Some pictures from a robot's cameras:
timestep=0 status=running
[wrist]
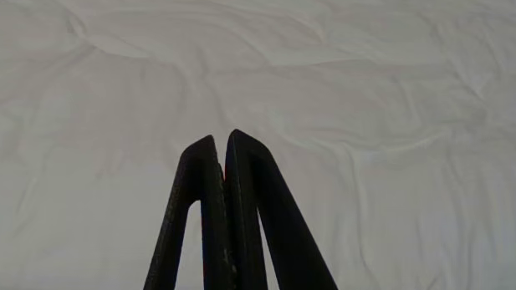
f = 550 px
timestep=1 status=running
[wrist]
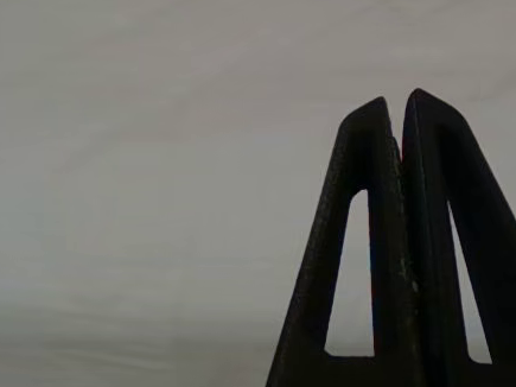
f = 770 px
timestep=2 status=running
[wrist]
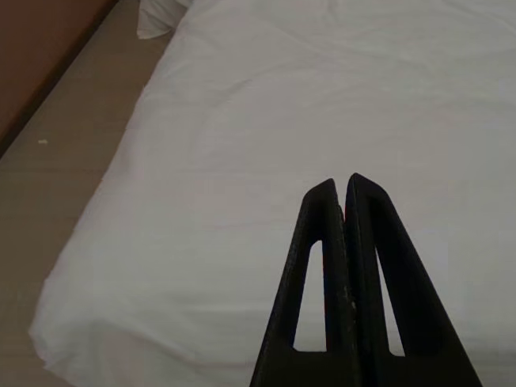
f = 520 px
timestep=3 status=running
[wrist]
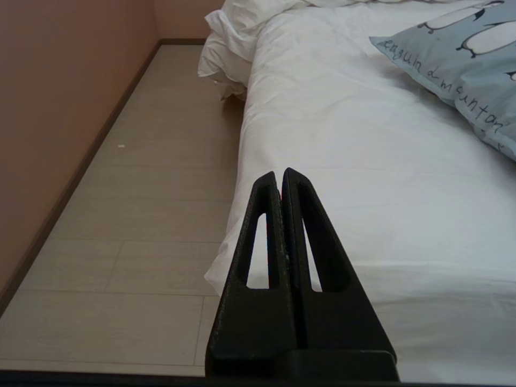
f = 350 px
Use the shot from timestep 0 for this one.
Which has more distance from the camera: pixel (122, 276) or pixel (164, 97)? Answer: pixel (164, 97)
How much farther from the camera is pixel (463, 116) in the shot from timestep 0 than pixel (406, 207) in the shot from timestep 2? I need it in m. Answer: 0.109
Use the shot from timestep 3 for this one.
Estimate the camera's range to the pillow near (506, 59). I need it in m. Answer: 0.537
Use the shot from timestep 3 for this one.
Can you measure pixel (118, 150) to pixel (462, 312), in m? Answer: 1.448
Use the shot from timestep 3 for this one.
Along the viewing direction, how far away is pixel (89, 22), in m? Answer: 1.467
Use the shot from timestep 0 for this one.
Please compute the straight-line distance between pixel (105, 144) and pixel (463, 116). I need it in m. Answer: 0.361
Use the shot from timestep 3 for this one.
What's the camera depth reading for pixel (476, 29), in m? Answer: 0.618
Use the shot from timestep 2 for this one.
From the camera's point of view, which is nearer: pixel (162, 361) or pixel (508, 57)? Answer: pixel (162, 361)
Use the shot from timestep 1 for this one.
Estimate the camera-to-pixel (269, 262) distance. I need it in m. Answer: 0.441
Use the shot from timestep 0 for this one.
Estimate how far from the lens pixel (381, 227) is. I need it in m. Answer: 0.474
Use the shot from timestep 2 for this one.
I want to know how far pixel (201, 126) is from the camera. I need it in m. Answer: 0.603
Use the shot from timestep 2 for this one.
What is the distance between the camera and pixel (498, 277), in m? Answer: 0.417
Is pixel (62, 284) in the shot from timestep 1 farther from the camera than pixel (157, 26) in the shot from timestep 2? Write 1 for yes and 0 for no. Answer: 0
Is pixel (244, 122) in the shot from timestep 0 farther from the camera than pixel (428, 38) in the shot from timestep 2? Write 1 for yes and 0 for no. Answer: 0
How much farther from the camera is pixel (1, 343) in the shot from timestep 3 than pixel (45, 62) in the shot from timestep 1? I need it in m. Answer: 0.338
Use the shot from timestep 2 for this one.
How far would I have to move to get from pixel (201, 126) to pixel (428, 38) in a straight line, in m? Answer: 0.376
